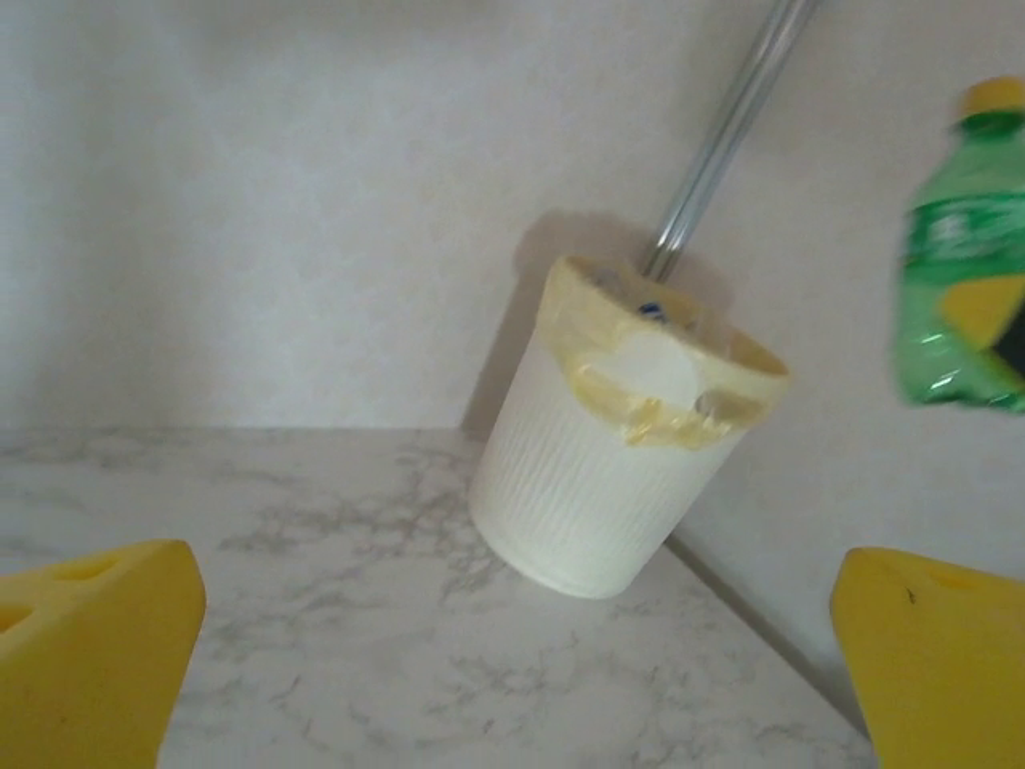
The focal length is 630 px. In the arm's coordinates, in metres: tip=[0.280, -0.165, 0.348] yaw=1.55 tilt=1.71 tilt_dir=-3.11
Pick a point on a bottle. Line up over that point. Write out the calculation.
Bottle: pixel (958, 351)
Spot straight below the gripper: below the image
Error right in the image ≈ 0.191 m
Error up in the image ≈ 0.189 m
Image right, in the arm's axes = (cos(yaw), sin(yaw)) = (cos(1.55), sin(1.55)) = (0.021, 1.000)
Image up, in the arm's axes = (-sin(yaw), cos(yaw)) = (-1.000, 0.021)
Move = error right · image right + error up · image up = 0.191 · (0.021, 1.000) + 0.189 · (-1.000, 0.021) = (-0.185, 0.195) m
New position = tip + move = (0.280, -0.165) + (-0.185, 0.195) = (0.095, 0.030) m
Length of the move = √((-0.185)² + 0.195²) = 0.269 m
Lined up already (within 0.02 m)? 0.269 ≥ 0.02, so no
